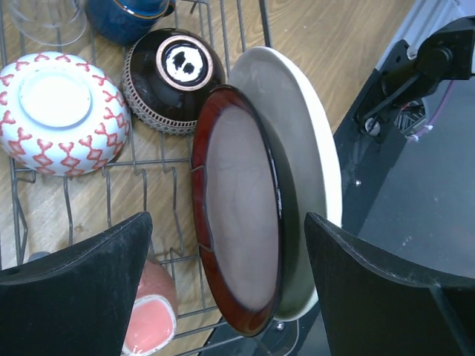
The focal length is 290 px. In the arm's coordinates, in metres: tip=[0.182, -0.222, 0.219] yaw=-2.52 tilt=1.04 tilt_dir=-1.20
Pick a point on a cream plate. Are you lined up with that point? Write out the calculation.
Cream plate: pixel (280, 92)
Going straight down, the gripper lands at: (164, 217)
Error right in the picture ≈ 0.038 m
Error up in the picture ≈ 0.077 m
Picture right, in the arm's axes = (cos(yaw), sin(yaw)) = (cos(-2.52), sin(-2.52)) = (-0.813, -0.582)
Picture up, in the arm's axes = (-sin(yaw), cos(yaw)) = (0.582, -0.813)
Move = error right * picture right + error up * picture up = 0.038 * (-0.813, -0.582) + 0.077 * (0.582, -0.813) = (0.014, -0.085) m
Target = tip + move = (0.182, -0.222) + (0.014, -0.085) = (0.196, -0.307) m
Length of the move = sqrt(0.014^2 + (-0.085)^2) = 0.086 m
Lined up (within 0.02 m)? 0.086 >= 0.02, so no
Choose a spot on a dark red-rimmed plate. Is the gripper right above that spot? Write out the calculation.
Dark red-rimmed plate: pixel (245, 200)
Going straight down, the gripper lands at: (164, 217)
Error right in the picture ≈ 0.047 m
Error up in the picture ≈ 0.013 m
Picture right, in the arm's axes = (cos(yaw), sin(yaw)) = (cos(-2.52), sin(-2.52)) = (-0.813, -0.582)
Picture up, in the arm's axes = (-sin(yaw), cos(yaw)) = (0.582, -0.813)
Move = error right * picture right + error up * picture up = 0.047 * (-0.813, -0.582) + 0.013 * (0.582, -0.813) = (-0.031, -0.038) m
Target = tip + move = (0.182, -0.222) + (-0.031, -0.038) = (0.151, -0.260) m
Length of the move = sqrt((-0.031)^2 + (-0.038)^2) = 0.049 m
Lined up (within 0.02 m)? 0.049 >= 0.02, so no
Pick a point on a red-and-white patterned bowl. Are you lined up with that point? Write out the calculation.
Red-and-white patterned bowl: pixel (64, 115)
Going straight down, the gripper lands at: (164, 217)
Error right in the picture ≈ -0.095 m
Error up in the picture ≈ 0.083 m
Picture right, in the arm's axes = (cos(yaw), sin(yaw)) = (cos(-2.52), sin(-2.52)) = (-0.813, -0.582)
Picture up, in the arm's axes = (-sin(yaw), cos(yaw)) = (0.582, -0.813)
Move = error right * picture right + error up * picture up = -0.095 * (-0.813, -0.582) + 0.083 * (0.582, -0.813) = (0.126, -0.012) m
Target = tip + move = (0.182, -0.222) + (0.126, -0.012) = (0.308, -0.234) m
Length of the move = sqrt(0.126^2 + (-0.012)^2) = 0.127 m
Lined up (within 0.02 m)? 0.127 >= 0.02, so no
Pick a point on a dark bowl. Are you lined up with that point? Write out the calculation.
Dark bowl: pixel (172, 70)
Going straight down, the gripper lands at: (164, 217)
Error right in the picture ≈ -0.011 m (as if seen from straight overhead; perspective puts the point's pixel right of the landing spot)
Error up in the picture ≈ 0.133 m
Picture right, in the arm's axes = (cos(yaw), sin(yaw)) = (cos(-2.52), sin(-2.52)) = (-0.813, -0.582)
Picture up, in the arm's axes = (-sin(yaw), cos(yaw)) = (0.582, -0.813)
Move = error right * picture right + error up * picture up = -0.011 * (-0.813, -0.582) + 0.133 * (0.582, -0.813) = (0.086, -0.102) m
Target = tip + move = (0.182, -0.222) + (0.086, -0.102) = (0.268, -0.324) m
Length of the move = sqrt(0.086^2 + (-0.102)^2) = 0.133 m
Lined up (within 0.02 m)? 0.133 >= 0.02, so no
